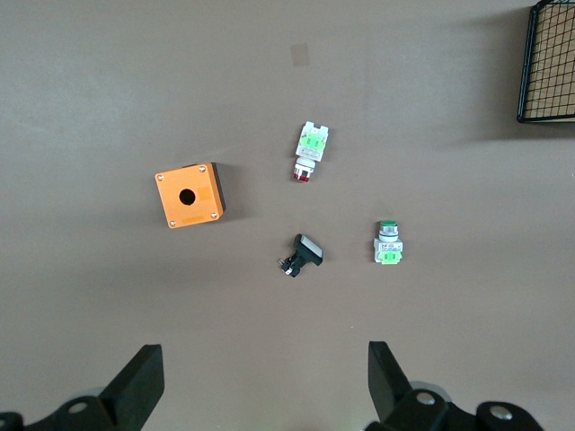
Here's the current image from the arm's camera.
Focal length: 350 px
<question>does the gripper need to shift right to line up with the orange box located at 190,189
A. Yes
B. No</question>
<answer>B</answer>
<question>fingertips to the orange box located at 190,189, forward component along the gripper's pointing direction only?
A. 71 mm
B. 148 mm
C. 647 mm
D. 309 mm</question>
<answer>D</answer>
